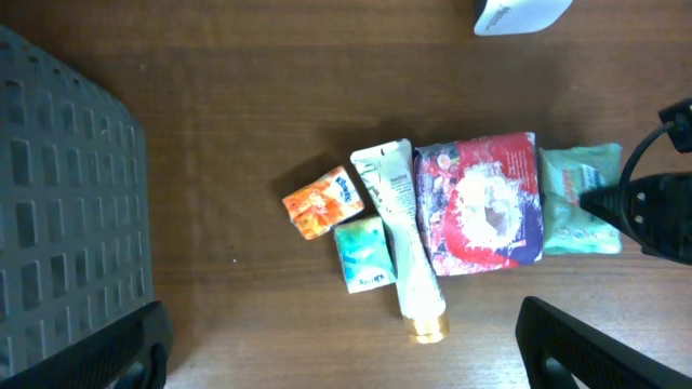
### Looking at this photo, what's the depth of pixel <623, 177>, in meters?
0.330 m

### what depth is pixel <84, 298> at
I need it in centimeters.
25.8 cm

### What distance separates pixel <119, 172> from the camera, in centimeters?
32.9 cm

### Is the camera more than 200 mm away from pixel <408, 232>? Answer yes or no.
Yes

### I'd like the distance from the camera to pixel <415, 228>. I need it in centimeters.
35.7 cm

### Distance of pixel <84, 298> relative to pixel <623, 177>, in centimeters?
47.2 cm

